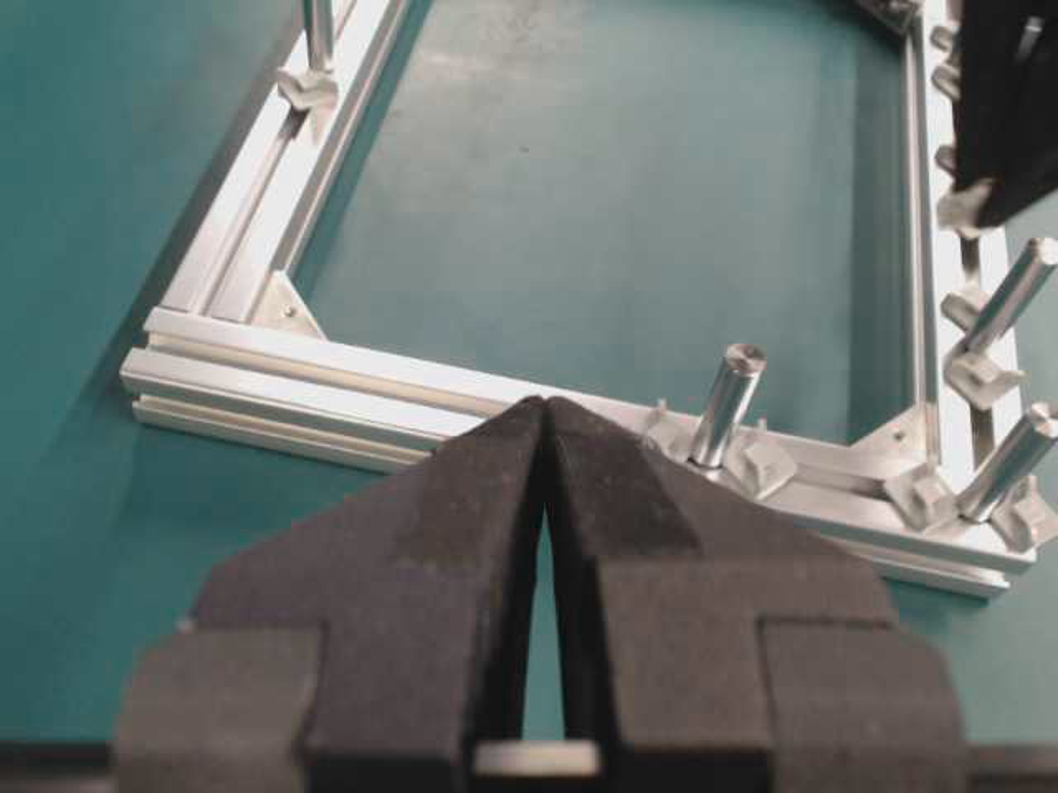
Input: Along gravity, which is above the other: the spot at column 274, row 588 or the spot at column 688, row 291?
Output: spot at column 274, row 588
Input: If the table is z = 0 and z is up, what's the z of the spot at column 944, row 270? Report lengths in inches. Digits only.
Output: 1.0
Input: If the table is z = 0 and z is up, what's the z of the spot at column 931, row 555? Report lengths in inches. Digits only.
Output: 0.6
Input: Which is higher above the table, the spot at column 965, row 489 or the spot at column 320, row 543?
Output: spot at column 320, row 543
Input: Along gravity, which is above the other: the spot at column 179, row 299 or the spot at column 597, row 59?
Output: spot at column 179, row 299
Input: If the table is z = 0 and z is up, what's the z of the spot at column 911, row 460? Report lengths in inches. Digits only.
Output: 0.9
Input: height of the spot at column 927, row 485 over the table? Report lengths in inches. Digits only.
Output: 1.2
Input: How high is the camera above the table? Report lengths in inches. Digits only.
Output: 12.3
